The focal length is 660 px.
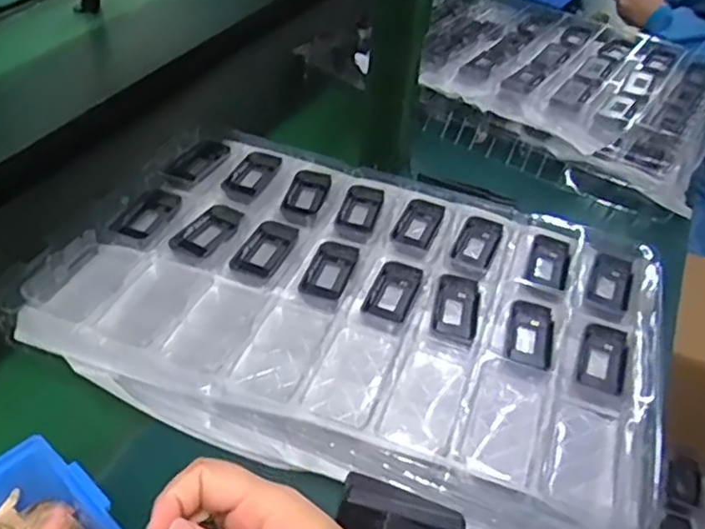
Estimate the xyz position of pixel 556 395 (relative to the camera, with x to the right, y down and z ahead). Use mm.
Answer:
(155, 99, 495)

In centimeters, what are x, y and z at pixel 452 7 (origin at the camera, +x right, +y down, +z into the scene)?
(14.8, -38.1, 97.1)

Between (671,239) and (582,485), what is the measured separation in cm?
38.0

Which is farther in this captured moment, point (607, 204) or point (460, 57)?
point (460, 57)

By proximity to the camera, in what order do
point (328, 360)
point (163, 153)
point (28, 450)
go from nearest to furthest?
point (28, 450) → point (328, 360) → point (163, 153)

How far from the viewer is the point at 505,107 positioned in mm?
784

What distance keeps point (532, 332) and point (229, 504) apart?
30.5cm

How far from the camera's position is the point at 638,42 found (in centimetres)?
91.8

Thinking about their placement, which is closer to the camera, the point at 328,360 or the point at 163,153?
the point at 328,360

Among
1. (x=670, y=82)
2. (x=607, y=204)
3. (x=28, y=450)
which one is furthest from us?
(x=670, y=82)

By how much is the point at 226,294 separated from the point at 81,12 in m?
0.726

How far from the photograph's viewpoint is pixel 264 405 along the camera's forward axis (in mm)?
472

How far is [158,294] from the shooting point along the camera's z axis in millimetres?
540

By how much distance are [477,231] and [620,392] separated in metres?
0.199

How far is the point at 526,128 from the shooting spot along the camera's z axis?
77.2cm

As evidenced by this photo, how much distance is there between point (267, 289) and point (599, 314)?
11.11 inches

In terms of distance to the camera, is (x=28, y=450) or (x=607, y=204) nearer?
(x=28, y=450)

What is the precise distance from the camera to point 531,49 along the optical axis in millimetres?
885

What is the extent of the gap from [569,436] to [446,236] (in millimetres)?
219

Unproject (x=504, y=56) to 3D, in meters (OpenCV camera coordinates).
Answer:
(0.201, -0.275, 0.865)

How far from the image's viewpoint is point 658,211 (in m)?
0.713

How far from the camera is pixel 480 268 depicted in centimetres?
57.9

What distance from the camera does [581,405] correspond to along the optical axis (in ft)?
1.612
